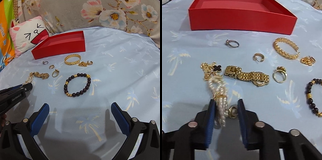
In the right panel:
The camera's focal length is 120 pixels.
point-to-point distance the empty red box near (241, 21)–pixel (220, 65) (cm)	11.7
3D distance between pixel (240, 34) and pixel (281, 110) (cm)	16.4
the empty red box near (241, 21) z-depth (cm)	21.7
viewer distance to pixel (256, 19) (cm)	21.8
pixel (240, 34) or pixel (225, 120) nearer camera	pixel (225, 120)
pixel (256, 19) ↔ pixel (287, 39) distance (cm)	8.7
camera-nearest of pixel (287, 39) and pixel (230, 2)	pixel (287, 39)
